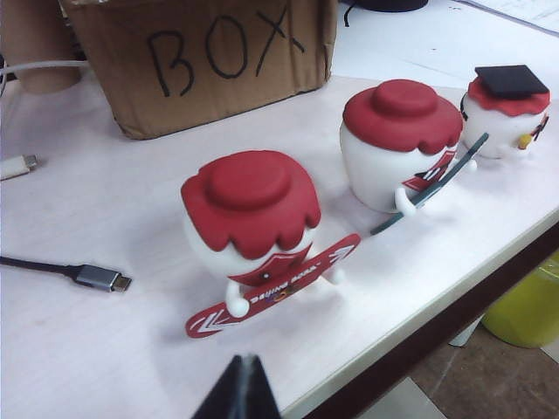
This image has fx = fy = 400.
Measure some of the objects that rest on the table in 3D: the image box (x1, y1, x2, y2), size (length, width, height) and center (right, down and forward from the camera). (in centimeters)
- red and white figurine: [181, 151, 360, 338]; [8.1, 5.4, 7.5]; [-0.4, 2.0, 19.0] cm

